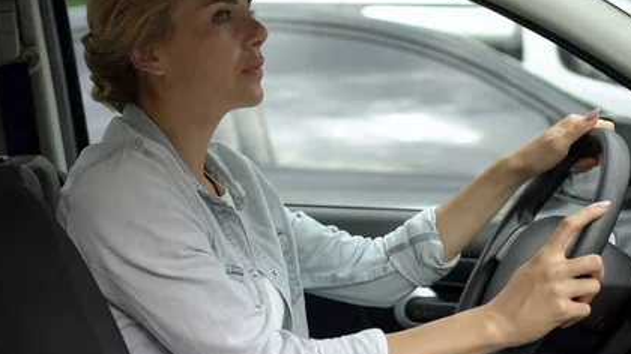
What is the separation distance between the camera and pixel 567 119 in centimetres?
188

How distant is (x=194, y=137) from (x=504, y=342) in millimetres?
566

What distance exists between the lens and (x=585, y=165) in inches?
72.7

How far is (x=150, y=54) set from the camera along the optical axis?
5.59ft

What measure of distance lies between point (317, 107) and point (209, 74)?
158 centimetres

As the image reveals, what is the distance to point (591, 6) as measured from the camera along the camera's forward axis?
1896 mm

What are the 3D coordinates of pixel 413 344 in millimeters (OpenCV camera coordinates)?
(134, 227, 1517)

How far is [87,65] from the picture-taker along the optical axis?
1.81 meters

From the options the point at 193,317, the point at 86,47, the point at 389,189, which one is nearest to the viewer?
the point at 193,317

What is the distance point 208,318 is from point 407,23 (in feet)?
6.00

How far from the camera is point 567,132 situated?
1844 mm

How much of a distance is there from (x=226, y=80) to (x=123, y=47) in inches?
6.4

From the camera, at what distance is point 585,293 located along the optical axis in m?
1.51

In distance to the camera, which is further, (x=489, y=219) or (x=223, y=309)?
(x=489, y=219)

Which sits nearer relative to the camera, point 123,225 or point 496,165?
point 123,225

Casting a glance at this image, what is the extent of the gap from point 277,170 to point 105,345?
161 centimetres

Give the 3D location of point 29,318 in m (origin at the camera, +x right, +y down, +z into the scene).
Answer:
(-0.37, 0.18, 1.43)

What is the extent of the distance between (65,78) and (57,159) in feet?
0.75

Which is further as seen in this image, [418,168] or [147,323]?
[418,168]

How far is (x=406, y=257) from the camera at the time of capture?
2049 mm

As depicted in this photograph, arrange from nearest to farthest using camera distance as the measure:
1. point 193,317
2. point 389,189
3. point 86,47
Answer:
point 193,317
point 86,47
point 389,189

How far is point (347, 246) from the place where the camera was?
2.08 m

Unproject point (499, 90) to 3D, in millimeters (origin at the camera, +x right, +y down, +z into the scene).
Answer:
(502, -236, 3066)
